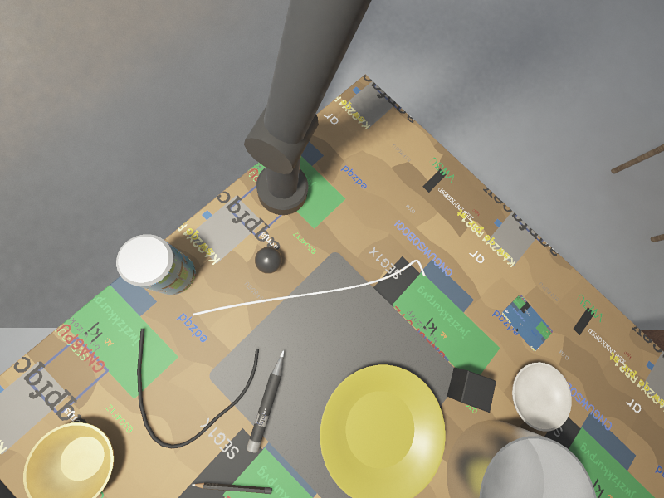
### Which is further into the scene, the pencil @ [234, 487] or the card @ [527, 322]?
the card

### Which is further into the scene, pixel [350, 414] or the can @ [154, 265]?
pixel [350, 414]

### Which is further into the scene, pixel [139, 339] or pixel [565, 170]?
pixel [565, 170]

### Which is further into the scene, pixel [442, 139] or pixel [490, 430]?
pixel [442, 139]

### Which is further into the scene, pixel [347, 483] or pixel [329, 75]?
pixel [347, 483]

### What is the direct line distance between the pencil @ [234, 487] and the card @ [527, 322]? (in inches)
21.2 in

